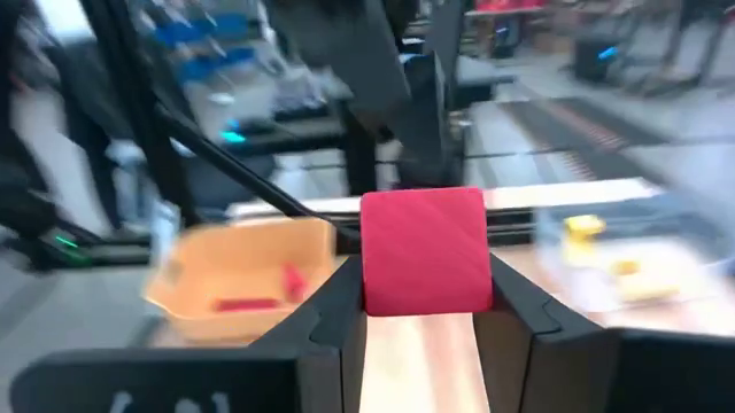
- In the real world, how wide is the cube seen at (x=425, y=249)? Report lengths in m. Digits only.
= 0.029
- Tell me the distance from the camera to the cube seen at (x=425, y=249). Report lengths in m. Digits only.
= 0.087
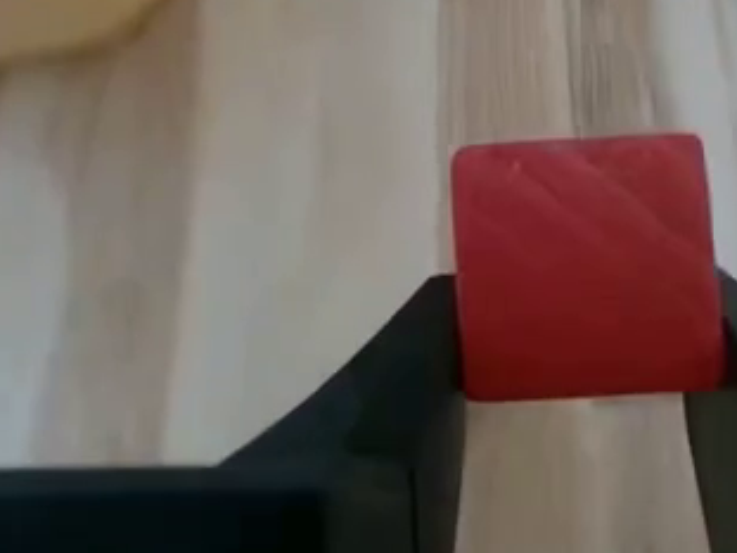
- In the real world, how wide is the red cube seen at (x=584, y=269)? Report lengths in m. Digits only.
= 0.029
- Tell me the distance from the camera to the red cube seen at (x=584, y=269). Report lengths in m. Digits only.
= 0.087
